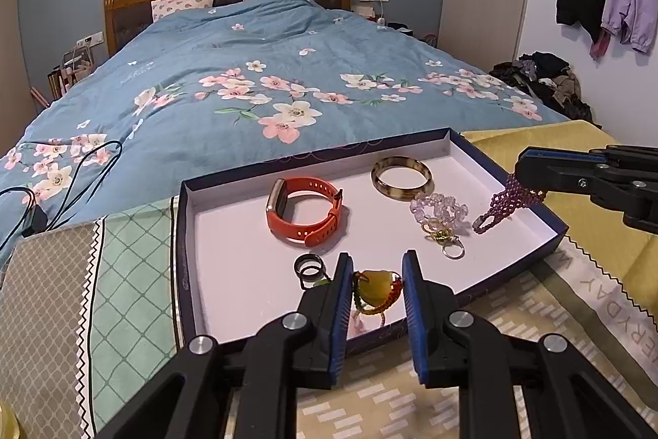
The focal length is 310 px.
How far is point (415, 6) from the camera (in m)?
2.339
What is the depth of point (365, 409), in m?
0.146
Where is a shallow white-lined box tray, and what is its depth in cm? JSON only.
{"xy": [236, 279], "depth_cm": 21.0}
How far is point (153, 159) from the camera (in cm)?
40.3
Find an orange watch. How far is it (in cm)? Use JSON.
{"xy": [315, 233], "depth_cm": 23.4}
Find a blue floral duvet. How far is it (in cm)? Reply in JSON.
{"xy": [272, 76], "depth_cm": 77.1}
